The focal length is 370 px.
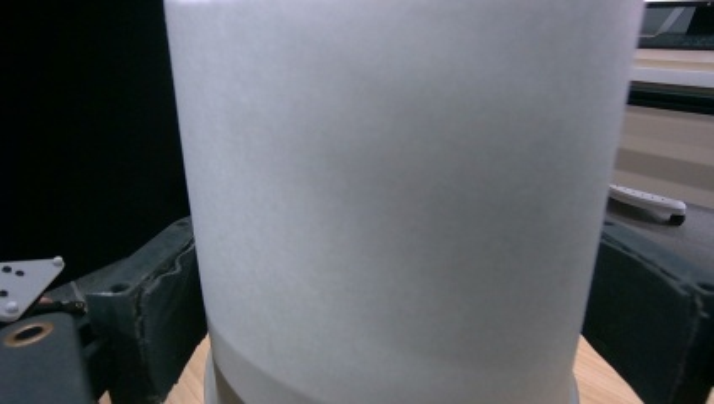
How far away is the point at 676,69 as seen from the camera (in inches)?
36.89

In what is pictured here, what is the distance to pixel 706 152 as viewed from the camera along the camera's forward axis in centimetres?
102.0

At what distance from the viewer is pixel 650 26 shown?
1513mm

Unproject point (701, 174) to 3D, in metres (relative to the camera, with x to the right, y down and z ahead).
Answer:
(0.985, -0.078, 1.038)

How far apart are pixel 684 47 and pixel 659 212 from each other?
0.667m

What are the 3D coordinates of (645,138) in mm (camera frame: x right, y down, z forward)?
(884, -192, 1109)

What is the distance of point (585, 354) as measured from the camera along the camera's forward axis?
0.378 m

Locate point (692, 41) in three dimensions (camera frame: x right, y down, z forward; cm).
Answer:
(112.0, -53.4, 121.4)

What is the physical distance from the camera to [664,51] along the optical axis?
1124 mm

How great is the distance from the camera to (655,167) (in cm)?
111.3

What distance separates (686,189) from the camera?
1.071 meters

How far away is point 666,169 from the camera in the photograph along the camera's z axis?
109.6 centimetres

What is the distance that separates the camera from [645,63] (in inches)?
39.97
